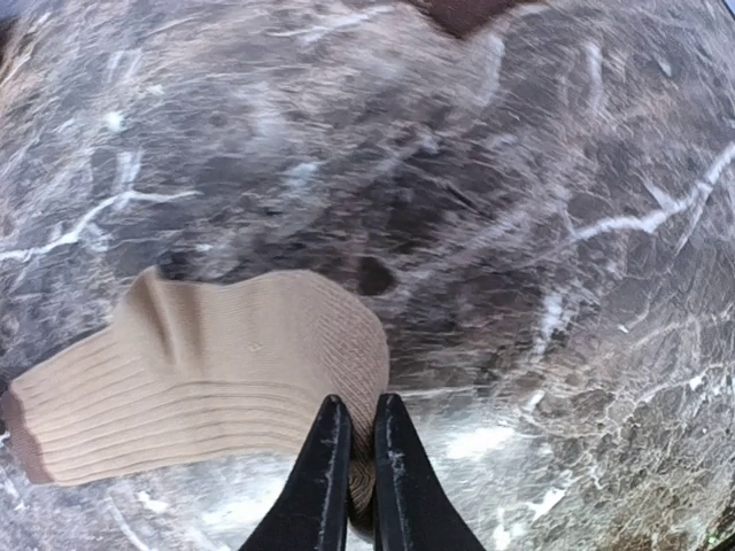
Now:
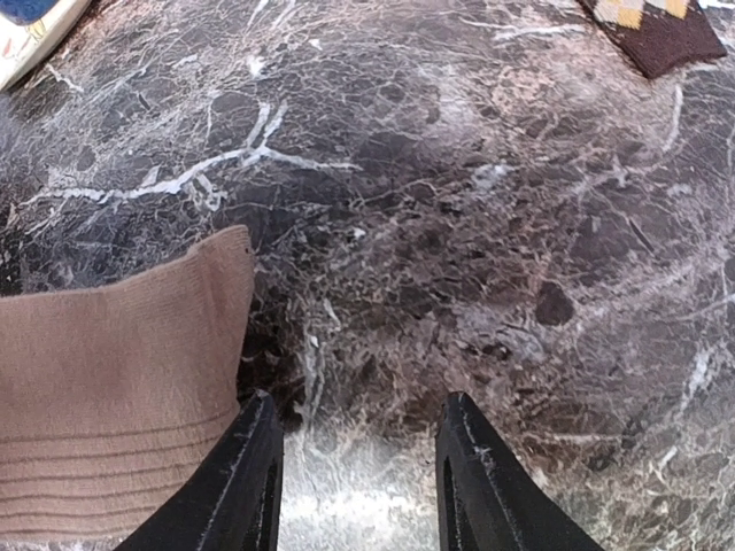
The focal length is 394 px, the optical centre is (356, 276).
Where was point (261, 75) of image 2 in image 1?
[121, 127]
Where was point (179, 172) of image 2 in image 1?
[76, 224]
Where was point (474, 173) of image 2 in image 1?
[290, 175]
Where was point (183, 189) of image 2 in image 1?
[81, 238]
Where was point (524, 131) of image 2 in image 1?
[332, 125]
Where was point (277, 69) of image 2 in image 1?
[132, 119]
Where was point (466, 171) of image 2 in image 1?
[283, 175]
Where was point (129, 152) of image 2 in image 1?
[38, 213]
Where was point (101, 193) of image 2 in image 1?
[25, 252]
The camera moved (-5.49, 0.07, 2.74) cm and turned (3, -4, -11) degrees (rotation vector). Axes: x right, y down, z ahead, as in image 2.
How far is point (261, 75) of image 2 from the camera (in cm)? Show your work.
Match in image 1: (121, 127)
Lens distortion: too large to triangulate
Depth by eye ~ 16.7 cm
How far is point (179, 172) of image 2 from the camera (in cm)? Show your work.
Match in image 1: (76, 224)
Lens distortion: too large to triangulate
Depth by eye ~ 16.9 cm
